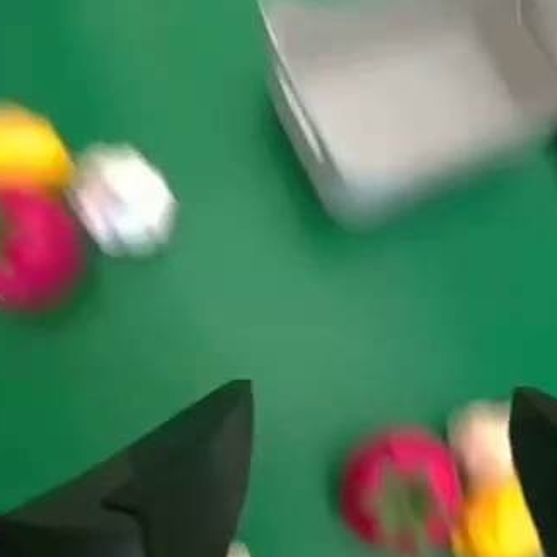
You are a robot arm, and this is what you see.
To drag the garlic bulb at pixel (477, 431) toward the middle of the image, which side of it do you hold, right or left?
Left
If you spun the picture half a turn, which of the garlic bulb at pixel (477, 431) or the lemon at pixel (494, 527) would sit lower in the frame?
The garlic bulb
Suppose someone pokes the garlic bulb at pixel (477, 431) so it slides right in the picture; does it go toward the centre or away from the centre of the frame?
Away from the centre
